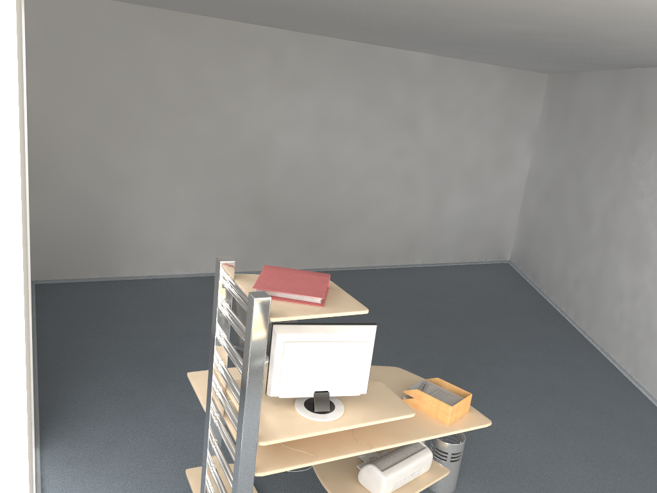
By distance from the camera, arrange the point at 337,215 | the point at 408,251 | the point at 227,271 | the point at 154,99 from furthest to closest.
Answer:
the point at 408,251 → the point at 337,215 → the point at 154,99 → the point at 227,271

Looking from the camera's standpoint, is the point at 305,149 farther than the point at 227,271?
Yes

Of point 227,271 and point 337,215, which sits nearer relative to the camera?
point 227,271

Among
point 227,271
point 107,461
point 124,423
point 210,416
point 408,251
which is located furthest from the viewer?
point 408,251

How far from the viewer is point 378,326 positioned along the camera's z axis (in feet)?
20.2

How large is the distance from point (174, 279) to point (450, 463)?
425 cm

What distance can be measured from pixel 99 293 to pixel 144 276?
0.65 meters

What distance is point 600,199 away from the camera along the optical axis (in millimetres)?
6619

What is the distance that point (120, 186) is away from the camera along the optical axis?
630 cm

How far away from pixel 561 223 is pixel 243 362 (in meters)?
6.31

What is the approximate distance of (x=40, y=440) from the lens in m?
3.68

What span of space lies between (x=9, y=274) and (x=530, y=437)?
448cm

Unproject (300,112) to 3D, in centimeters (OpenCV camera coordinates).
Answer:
(-34, -165, 699)

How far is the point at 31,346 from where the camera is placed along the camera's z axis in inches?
132

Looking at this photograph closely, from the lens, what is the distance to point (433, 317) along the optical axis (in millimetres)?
6589

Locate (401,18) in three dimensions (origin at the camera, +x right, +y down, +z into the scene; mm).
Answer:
(574, -1798, 4486)

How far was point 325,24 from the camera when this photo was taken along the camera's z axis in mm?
5527

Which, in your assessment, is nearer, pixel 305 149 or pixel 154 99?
pixel 154 99

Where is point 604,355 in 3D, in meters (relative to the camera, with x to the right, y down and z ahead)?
(2.95, 1.17, 6.08)

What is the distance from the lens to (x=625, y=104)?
6.30 metres

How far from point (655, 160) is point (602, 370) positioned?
2145 mm

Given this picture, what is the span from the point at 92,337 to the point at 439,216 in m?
5.19

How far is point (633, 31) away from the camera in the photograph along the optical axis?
376 cm
